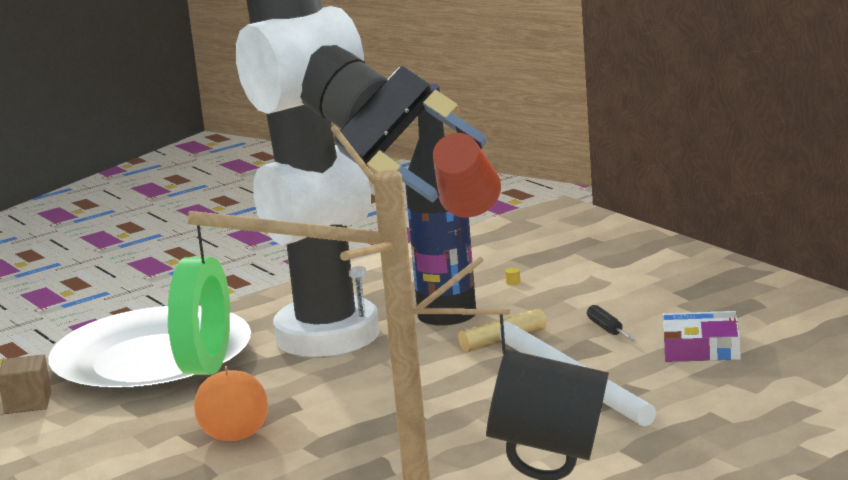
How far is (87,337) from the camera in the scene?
2272mm

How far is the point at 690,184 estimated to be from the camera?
2.542m

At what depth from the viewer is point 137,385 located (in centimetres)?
209.9

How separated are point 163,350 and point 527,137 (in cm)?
319.0

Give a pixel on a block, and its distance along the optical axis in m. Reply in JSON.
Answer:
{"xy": [24, 384], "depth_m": 2.095}

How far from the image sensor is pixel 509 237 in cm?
253.5

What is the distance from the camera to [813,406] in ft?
6.374

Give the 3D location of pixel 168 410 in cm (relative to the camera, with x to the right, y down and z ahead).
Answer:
(-29.8, 19.9, 207.7)

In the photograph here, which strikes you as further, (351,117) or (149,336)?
(149,336)

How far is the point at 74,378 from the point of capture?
214.2cm

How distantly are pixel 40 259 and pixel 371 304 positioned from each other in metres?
2.987

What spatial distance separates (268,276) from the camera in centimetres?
476.2

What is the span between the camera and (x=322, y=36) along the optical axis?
1959mm

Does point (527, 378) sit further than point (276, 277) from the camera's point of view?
No

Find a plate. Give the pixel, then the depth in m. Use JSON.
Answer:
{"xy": [128, 350], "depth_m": 2.249}

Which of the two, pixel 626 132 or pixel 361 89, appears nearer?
pixel 361 89

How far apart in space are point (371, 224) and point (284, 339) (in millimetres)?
2900

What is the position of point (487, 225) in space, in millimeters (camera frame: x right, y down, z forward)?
(92, -21, 2592)

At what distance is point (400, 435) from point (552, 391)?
182 mm
